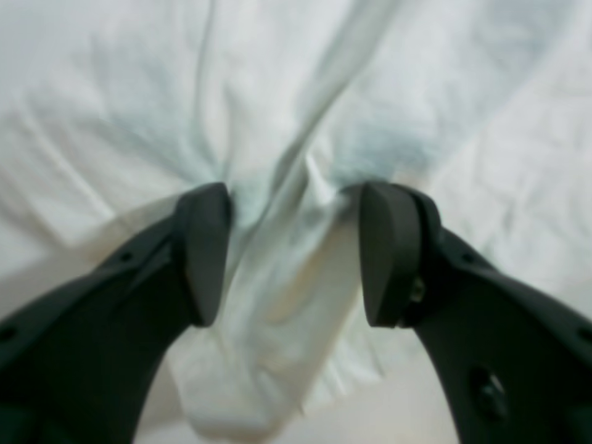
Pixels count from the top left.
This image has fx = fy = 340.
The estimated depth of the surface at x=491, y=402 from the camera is 6.7 centimeters.
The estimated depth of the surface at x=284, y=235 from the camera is 14.5 centimeters.
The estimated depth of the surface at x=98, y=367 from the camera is 6.6 centimeters.
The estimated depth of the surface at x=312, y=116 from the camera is 13.3 centimeters.
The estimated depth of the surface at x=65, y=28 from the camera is 13.4 centimeters.
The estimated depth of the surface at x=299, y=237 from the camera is 14.3 centimeters.
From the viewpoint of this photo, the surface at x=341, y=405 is 18.0 centimeters away.
